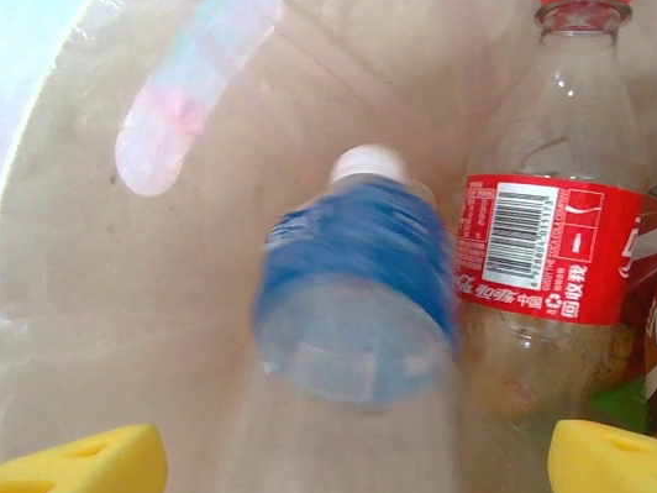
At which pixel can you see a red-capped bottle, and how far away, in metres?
[551,239], 0.161 metres

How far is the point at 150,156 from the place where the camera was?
166 mm

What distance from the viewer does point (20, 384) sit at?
12.0 centimetres

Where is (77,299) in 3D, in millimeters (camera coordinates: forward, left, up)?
(143, 73, -16)

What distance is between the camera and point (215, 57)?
17.2 cm

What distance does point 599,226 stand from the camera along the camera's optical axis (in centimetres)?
15.9

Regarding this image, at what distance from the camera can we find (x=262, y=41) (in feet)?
0.582

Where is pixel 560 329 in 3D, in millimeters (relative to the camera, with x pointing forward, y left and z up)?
(159, -78, -28)

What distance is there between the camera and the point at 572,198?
0.160 m

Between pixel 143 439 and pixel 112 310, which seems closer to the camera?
pixel 143 439

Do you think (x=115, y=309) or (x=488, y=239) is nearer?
(x=115, y=309)

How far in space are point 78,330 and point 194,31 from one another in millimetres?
102

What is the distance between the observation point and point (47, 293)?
0.136m

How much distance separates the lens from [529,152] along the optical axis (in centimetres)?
16.8

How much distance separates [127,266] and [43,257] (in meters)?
0.027

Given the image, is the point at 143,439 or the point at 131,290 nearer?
the point at 143,439

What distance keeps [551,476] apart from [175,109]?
15.4cm

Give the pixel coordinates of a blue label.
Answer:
[359,235]
